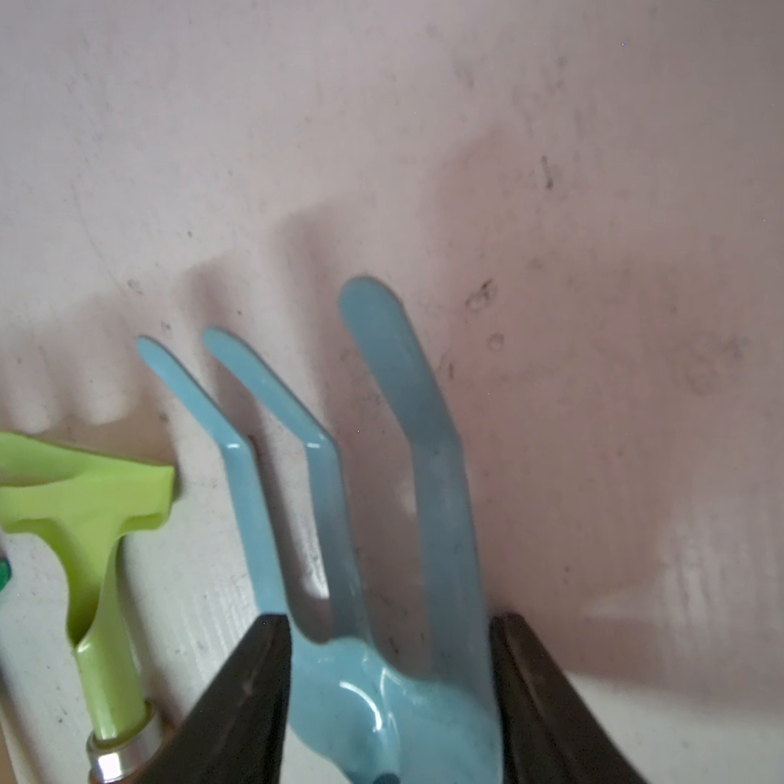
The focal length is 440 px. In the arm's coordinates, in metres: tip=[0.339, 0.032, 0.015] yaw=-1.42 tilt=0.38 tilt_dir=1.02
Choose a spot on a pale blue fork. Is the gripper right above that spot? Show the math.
Pale blue fork: pixel (387, 722)
Spot straight below the gripper: (412, 613)
Offset right in the picture ≈ -0.004 m
Offset up in the picture ≈ -0.024 m
Picture right, in the arm's axes = (cos(yaw), sin(yaw)) = (cos(-1.42), sin(-1.42)) = (0.150, -0.989)
Picture up, in the arm's axes = (-sin(yaw), cos(yaw)) = (0.989, 0.150)
Move = offset right · picture right + offset up · picture up = -0.004 · (0.150, -0.989) + (-0.024) · (0.989, 0.150) = (-0.024, 0.000) m
Goal = tip + move = (0.339, 0.032) + (-0.024, 0.000) = (0.315, 0.032) m
Distance to move = √((-0.024)² + 0.000²) = 0.024 m
Lined up (within 0.02 m)? 0.024 ≥ 0.02, so no
